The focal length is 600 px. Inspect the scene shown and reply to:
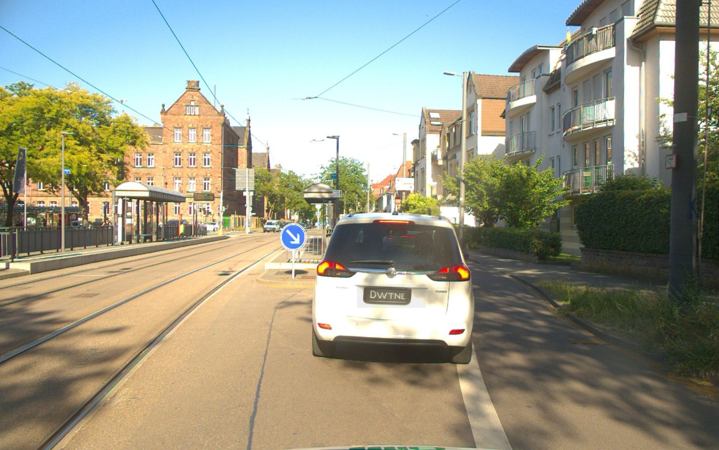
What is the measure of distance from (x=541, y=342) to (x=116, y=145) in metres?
54.2

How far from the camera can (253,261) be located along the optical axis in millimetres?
23812

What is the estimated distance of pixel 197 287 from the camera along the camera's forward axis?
46.3 feet

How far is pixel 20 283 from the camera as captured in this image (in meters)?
15.1

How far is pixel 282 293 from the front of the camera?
42.5ft

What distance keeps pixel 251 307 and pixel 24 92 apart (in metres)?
51.9

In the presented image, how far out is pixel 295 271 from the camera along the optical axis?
16.9 metres

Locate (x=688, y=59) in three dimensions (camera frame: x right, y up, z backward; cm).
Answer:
(465, 222, -871)

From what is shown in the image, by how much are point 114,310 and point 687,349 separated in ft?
28.8

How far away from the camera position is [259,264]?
70.5ft

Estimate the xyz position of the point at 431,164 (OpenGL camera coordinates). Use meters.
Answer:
(7.28, 5.96, -67.03)

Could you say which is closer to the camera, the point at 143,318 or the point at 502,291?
the point at 143,318

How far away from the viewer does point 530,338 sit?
853 centimetres

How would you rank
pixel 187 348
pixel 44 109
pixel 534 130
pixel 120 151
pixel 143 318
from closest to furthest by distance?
pixel 187 348, pixel 143 318, pixel 534 130, pixel 44 109, pixel 120 151

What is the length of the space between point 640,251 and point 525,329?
27.0 ft

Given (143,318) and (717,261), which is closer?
(143,318)

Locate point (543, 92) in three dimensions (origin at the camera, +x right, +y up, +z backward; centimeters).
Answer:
(1017, 700, -3454)

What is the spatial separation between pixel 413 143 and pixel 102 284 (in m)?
63.4

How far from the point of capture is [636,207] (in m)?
15.8

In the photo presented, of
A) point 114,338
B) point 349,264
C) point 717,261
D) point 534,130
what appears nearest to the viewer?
point 349,264

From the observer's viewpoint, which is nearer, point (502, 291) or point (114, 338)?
point (114, 338)

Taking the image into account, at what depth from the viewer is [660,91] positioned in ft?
77.9

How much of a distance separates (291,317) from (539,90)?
1138 inches
